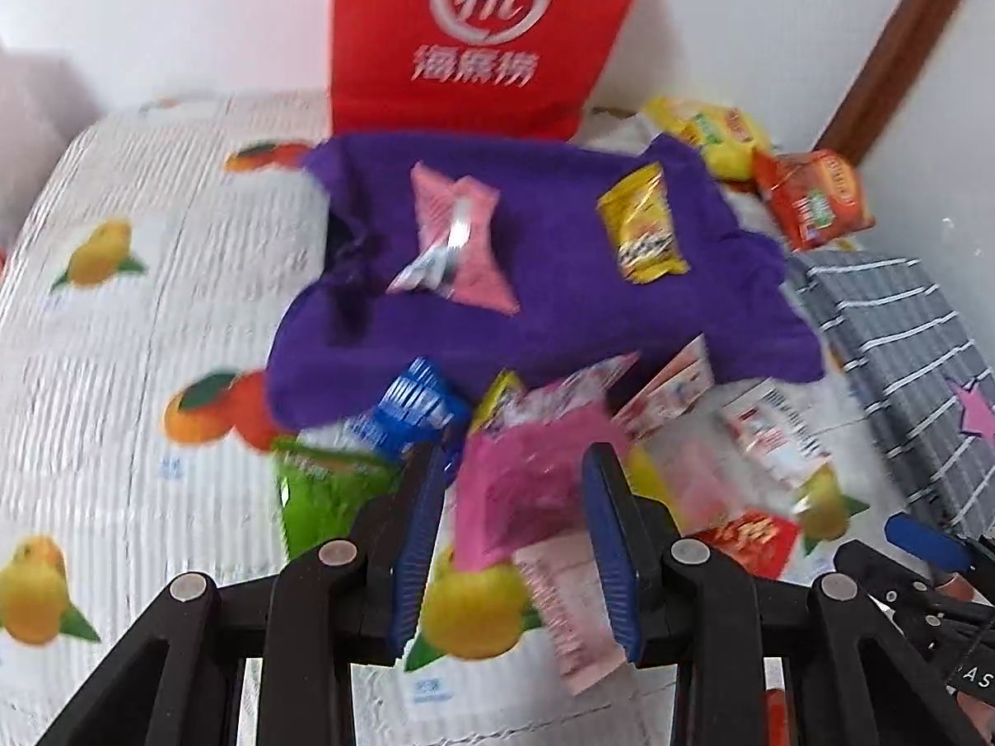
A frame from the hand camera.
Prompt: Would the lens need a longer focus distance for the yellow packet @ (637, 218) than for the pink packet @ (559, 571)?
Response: yes

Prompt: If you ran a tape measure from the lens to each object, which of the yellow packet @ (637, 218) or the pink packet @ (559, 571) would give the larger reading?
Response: the yellow packet

